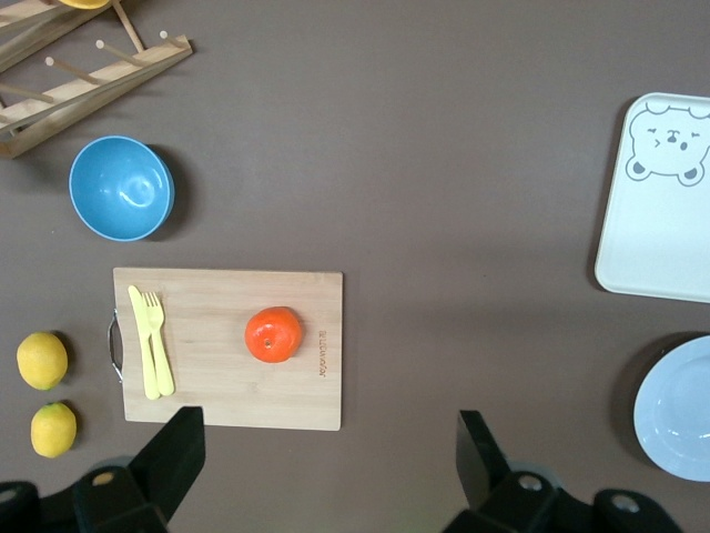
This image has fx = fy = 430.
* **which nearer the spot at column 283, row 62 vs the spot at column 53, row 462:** the spot at column 283, row 62
